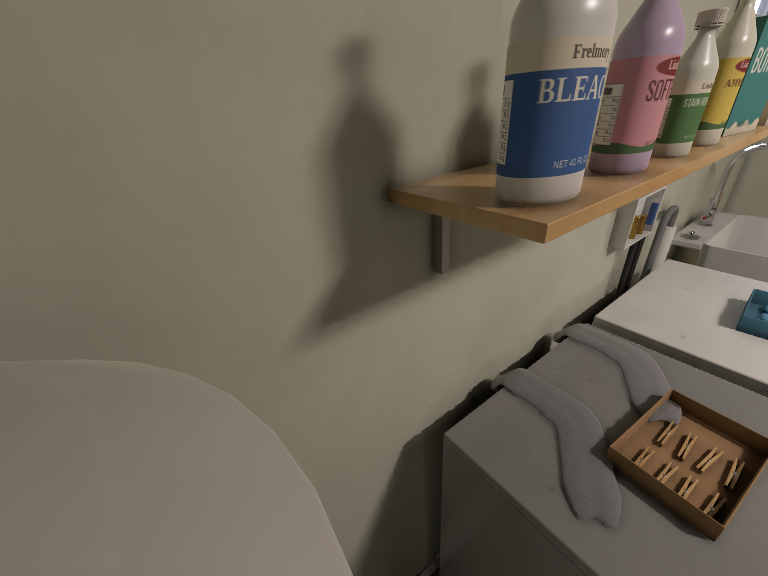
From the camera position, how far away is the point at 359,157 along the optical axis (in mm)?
443

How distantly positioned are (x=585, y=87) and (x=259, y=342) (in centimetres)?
46.1

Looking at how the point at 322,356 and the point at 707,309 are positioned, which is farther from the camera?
the point at 707,309

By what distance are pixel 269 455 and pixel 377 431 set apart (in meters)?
0.569

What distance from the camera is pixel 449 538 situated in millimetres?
847

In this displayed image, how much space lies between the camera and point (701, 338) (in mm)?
892

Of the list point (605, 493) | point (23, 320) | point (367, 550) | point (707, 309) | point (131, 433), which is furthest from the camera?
point (707, 309)

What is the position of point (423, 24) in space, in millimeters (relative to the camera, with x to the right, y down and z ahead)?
(51, -342, 431)

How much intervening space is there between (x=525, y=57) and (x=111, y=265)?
43.3 cm

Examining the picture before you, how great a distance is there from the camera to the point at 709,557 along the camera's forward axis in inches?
18.97

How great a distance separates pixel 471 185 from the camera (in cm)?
46.1

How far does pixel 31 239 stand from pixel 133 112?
0.140 m

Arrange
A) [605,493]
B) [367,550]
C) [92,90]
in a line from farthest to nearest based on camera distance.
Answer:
[367,550] → [605,493] → [92,90]

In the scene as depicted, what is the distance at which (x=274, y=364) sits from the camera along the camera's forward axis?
1.569 ft

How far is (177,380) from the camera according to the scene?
8.29 inches

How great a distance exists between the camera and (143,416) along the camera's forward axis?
0.502 ft

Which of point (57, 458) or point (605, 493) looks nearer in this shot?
point (57, 458)

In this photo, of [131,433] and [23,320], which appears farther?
[23,320]

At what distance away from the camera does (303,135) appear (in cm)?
39.0

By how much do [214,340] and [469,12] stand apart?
56.2cm

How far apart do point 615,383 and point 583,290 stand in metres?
0.414

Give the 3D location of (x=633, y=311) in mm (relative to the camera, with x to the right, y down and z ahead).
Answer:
(767, 72, 1020)

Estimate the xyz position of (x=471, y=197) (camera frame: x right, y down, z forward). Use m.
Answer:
(0.107, -0.110, 0.405)
